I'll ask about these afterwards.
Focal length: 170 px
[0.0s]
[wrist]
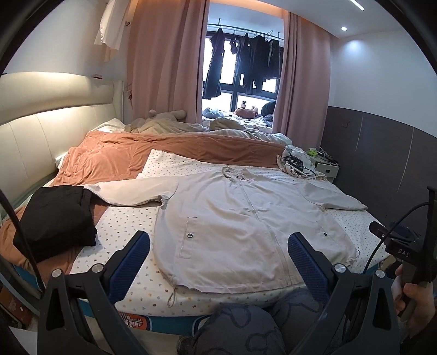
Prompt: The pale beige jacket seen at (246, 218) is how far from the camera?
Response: 52.0cm

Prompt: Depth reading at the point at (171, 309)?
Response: 25.8cm

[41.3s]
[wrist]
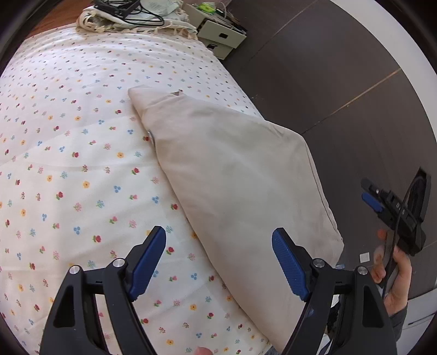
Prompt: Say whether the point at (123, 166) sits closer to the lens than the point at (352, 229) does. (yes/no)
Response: yes

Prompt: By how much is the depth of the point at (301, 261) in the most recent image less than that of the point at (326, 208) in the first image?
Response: 57.6cm

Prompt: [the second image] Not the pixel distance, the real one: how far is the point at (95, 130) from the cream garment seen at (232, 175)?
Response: 15.8cm

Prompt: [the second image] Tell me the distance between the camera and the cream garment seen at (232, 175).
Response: 15.4cm

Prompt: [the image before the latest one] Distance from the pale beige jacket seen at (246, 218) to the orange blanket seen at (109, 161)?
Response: 73.5cm

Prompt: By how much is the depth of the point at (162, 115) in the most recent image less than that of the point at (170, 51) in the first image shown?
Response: 111.7cm

